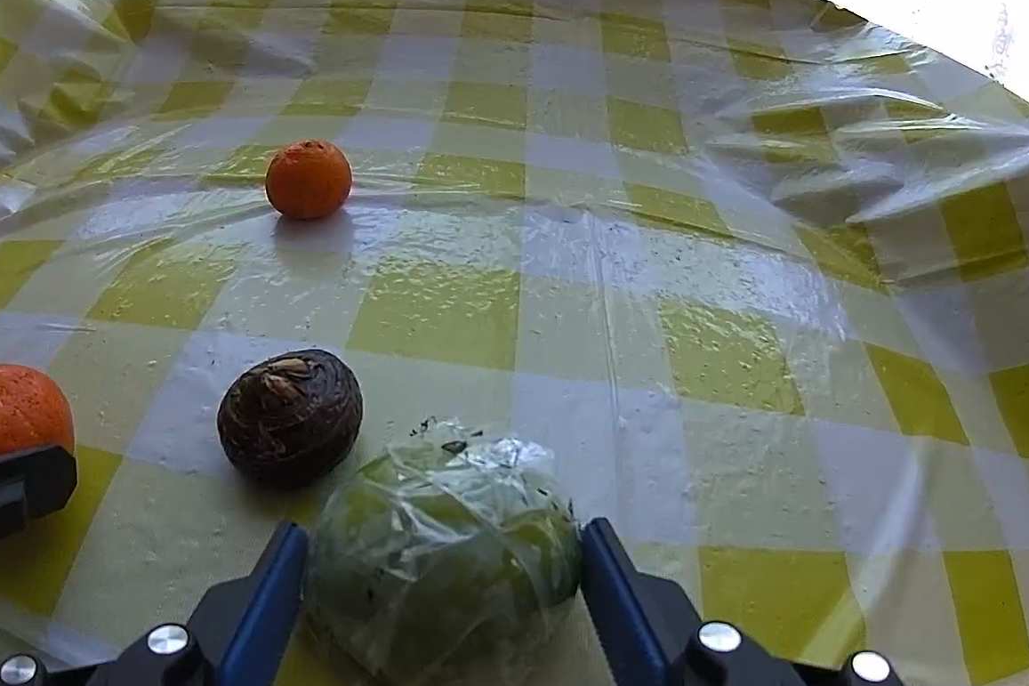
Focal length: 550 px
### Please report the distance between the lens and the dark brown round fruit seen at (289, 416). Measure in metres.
~0.133 metres

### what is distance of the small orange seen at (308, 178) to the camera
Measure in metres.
~0.215 metres

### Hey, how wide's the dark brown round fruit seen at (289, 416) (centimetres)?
~4.0 centimetres

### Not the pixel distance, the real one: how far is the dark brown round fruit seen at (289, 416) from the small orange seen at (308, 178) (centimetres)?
~12.9 centimetres

